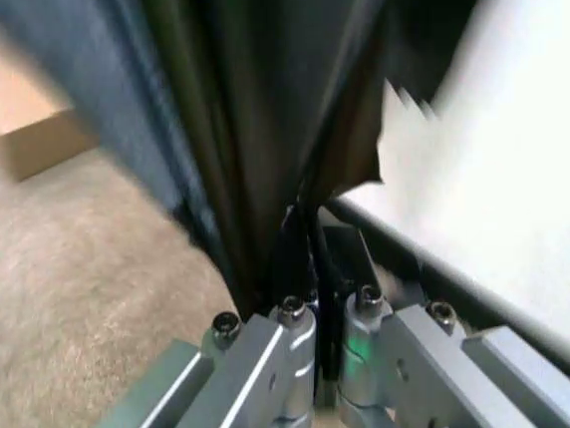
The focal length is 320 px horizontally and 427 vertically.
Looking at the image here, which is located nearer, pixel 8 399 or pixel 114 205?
pixel 8 399

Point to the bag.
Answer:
(254, 125)

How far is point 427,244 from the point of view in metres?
0.43

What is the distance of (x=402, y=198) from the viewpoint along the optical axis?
17.08 inches

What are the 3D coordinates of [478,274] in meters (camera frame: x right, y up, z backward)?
(0.243, -0.057, -0.412)

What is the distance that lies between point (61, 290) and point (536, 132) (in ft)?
1.70

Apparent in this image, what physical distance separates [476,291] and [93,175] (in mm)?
536

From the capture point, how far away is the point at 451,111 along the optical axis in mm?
373

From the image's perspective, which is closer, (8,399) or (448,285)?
(8,399)

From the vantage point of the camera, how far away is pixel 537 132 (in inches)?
13.36

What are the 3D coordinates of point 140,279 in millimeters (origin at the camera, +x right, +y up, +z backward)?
(-172, -58, -375)

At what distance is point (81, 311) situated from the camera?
1.085 feet

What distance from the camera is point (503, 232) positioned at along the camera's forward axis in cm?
38.3

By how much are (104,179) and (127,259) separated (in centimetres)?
12.6

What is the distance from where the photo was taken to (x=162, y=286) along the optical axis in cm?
37.8

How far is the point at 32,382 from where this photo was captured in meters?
0.28

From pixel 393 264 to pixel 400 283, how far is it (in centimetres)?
2.2
